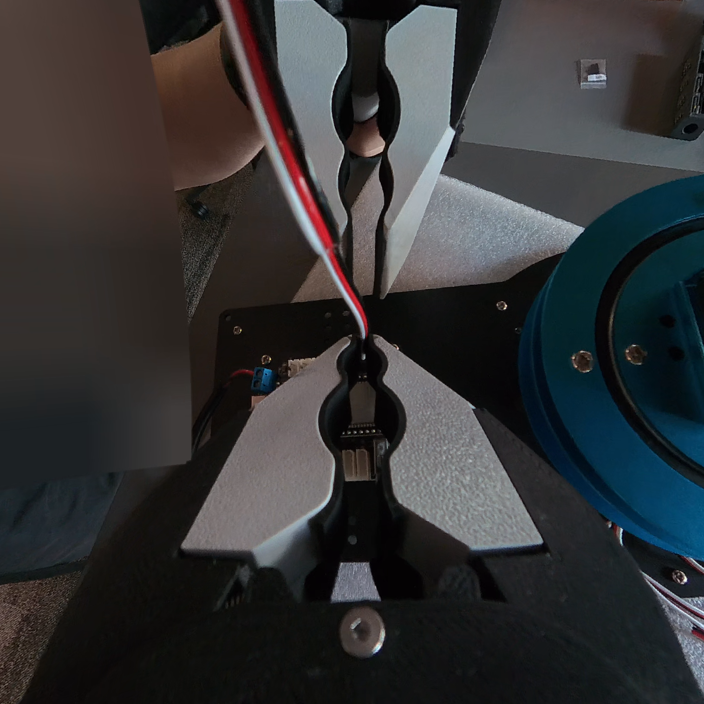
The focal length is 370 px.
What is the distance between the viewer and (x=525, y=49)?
705 millimetres

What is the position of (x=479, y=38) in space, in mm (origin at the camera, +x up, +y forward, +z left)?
(110, 136, -45)

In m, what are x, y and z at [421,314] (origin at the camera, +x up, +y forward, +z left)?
(0.019, 0.195, -0.037)

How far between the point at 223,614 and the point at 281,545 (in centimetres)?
1.5

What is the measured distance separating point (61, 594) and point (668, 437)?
1698mm

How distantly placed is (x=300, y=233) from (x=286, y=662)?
0.222 meters

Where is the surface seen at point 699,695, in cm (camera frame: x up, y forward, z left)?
(-4.4, 4.3, -4.4)

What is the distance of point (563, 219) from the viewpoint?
0.210 m

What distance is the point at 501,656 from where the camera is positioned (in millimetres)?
45

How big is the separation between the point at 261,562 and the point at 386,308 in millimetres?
153

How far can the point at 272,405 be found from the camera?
3.86 inches

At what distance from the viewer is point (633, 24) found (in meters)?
0.687

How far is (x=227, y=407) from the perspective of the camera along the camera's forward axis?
18.6cm

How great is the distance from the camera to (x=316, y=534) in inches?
2.70

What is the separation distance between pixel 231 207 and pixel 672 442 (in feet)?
5.690

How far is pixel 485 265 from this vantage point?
0.205m

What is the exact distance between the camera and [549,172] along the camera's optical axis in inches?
8.73

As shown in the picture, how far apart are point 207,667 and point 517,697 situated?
0.038m
